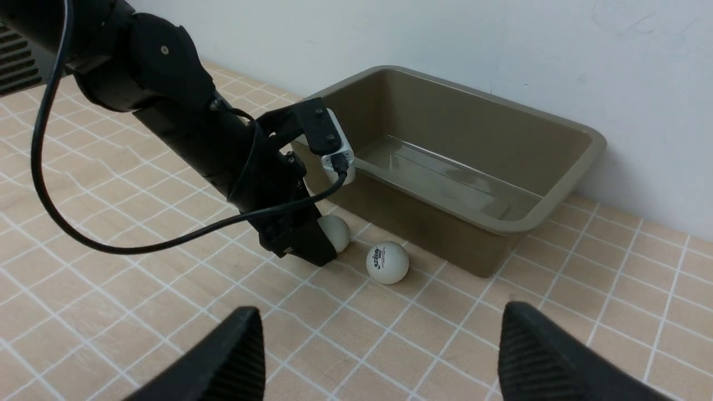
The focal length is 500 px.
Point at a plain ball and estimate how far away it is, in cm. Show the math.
Location: (387, 257)
Edges: (367, 268), (408, 257)
Size in the image = √((408 - 367)² + (268 - 257)²) = 42 px
Physical size ≈ 3.9 cm
Depth = focal length × physical size / size in the image = 500 × 3.9 / 42 = 46.4 cm
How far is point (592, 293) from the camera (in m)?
0.480
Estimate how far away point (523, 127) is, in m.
0.582
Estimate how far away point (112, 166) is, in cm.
62.9
